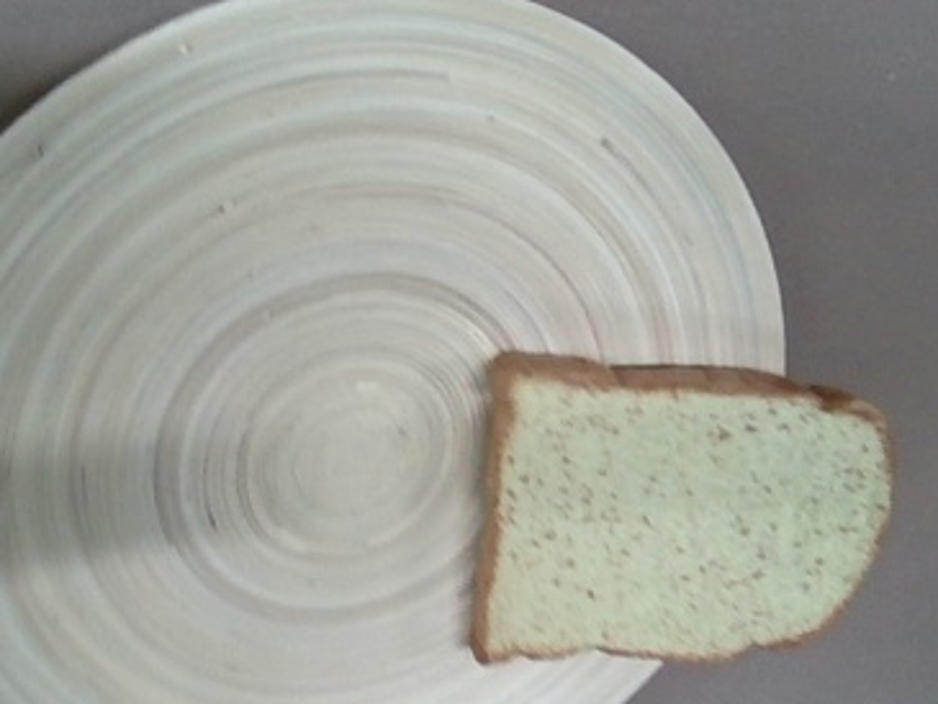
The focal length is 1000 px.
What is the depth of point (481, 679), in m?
0.388
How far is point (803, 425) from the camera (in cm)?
32.9
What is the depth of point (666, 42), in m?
0.314
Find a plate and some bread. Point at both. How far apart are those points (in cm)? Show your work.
Plate: pixel (168, 443), depth: about 31.1 cm
Bread: pixel (682, 512), depth: about 34.2 cm
Offset in the image plane: about 17.2 cm
Depth offset = 34.2 - 31.1 = 3.1 cm
Straight-line distance = sqrt(offset in the image plane^2 + depth offset^2) = sqrt(17.2^2 + 3.1^2) = 17.5 cm
